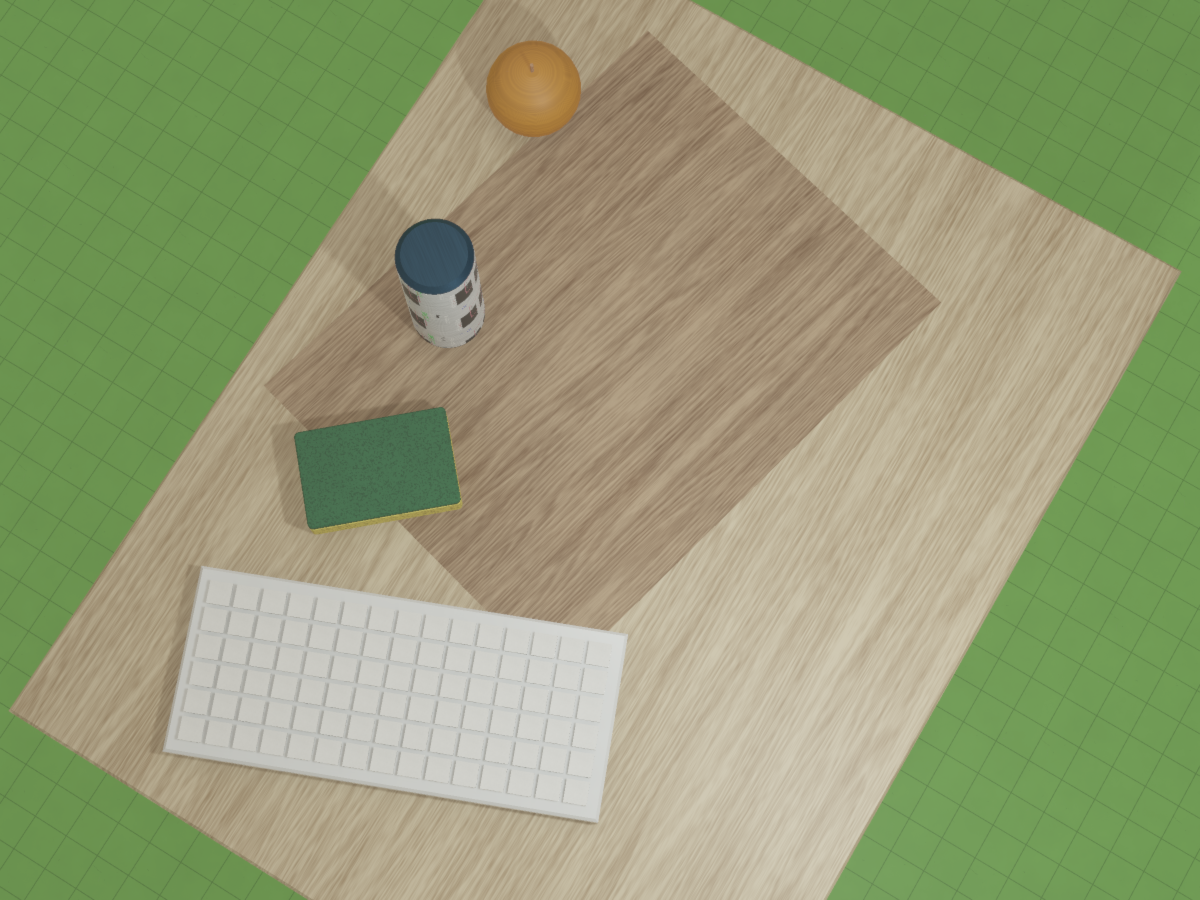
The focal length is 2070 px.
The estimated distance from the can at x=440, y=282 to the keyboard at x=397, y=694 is one foot.
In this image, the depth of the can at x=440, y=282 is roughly four feet.
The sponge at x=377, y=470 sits five feet from the camera.
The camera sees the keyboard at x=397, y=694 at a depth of five feet.
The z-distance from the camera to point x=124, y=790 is seven feet.
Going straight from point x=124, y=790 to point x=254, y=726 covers three feet.
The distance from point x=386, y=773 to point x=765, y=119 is two feet.
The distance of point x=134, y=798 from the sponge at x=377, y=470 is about three feet.
